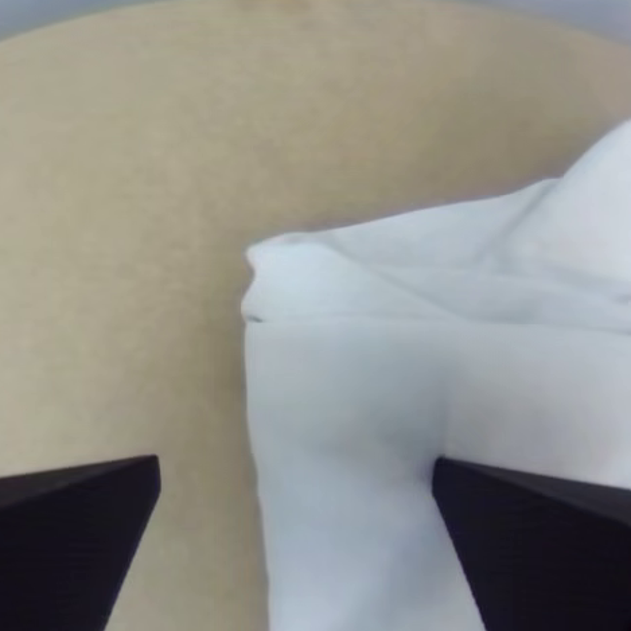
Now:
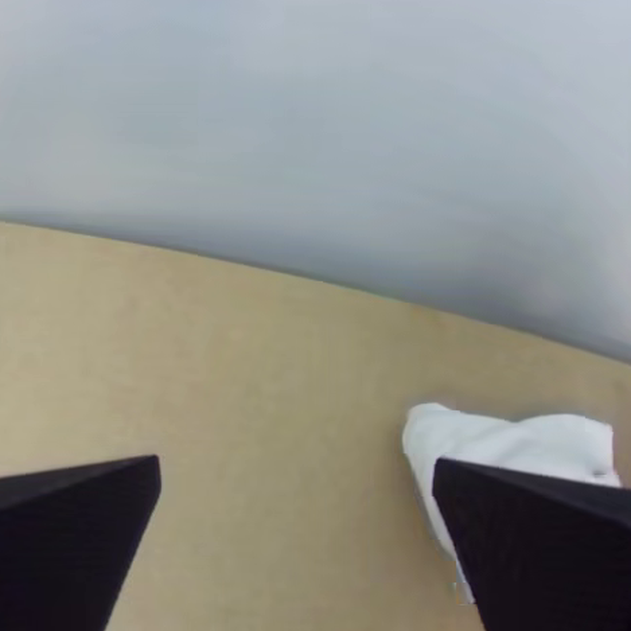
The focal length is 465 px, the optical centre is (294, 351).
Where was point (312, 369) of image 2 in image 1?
[40, 136]
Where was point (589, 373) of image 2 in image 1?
[601, 55]
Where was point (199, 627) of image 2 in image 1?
out of view
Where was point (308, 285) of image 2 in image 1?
[38, 31]
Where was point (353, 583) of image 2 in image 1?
[209, 557]
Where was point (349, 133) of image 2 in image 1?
out of view
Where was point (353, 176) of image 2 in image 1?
out of view
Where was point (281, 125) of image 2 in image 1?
out of view
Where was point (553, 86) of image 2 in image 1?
out of view
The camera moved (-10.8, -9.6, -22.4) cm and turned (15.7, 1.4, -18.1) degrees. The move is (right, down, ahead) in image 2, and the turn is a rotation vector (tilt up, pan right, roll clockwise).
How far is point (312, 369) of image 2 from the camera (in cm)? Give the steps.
Match in image 1: (40, 136)
Lens distortion: too large to triangulate
Depth ≈ 41.8 cm
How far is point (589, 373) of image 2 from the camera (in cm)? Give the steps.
Match in image 1: (601, 55)
Lens distortion: too large to triangulate
Depth ≈ 50.3 cm
